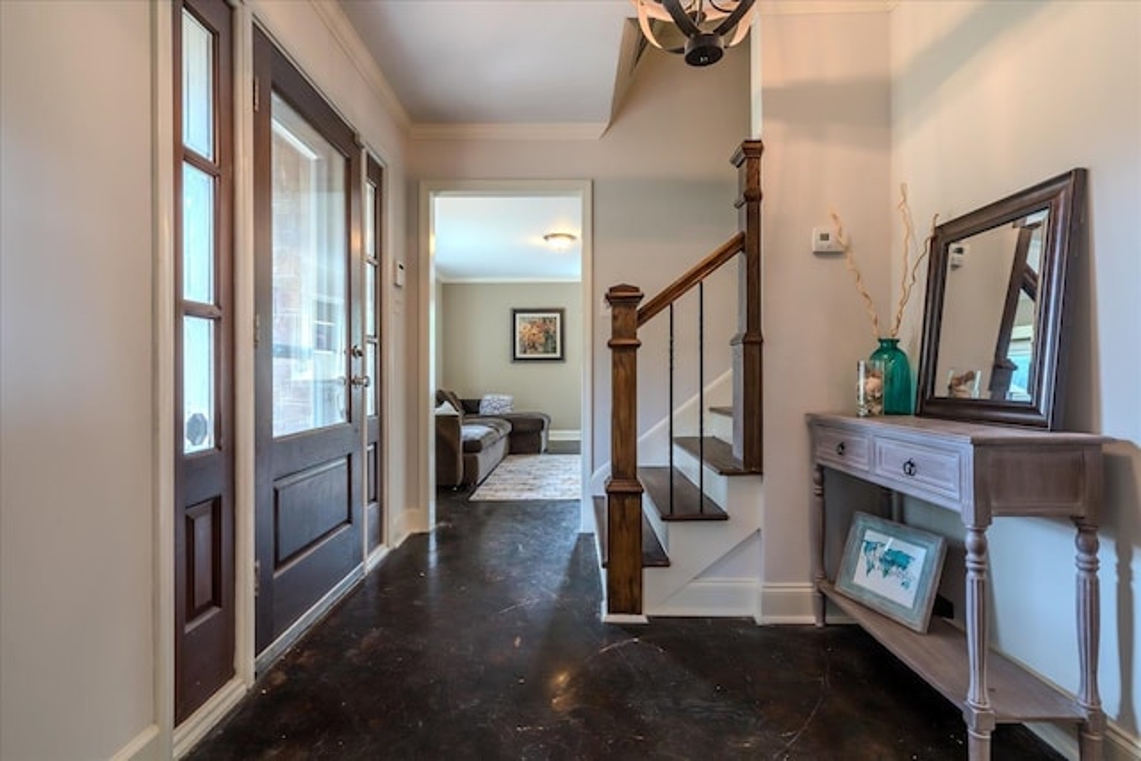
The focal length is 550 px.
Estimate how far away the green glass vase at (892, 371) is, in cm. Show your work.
Edges: (884, 337), (904, 415)
True size ≈ 28.1 cm
Size in the image = √((904 − 884)² + (415 − 337)²) = 81 px
Distance from the camera = focal length × true size / size in the image = 550 × 28.1 / 81 = 190.8 cm
